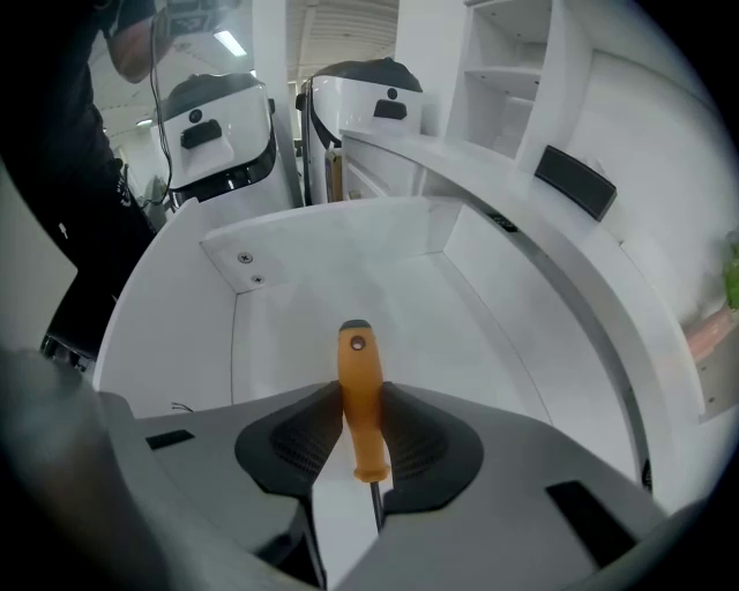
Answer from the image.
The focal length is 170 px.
Locate a screwdriver and estimate the distance from the camera (cm). Answer in JSON.
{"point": [358, 369], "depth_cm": 10}

How far away from the viewer does the surface at (330, 363) sit, in cm? Roughly is fine. Answer in JSON.
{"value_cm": 15}

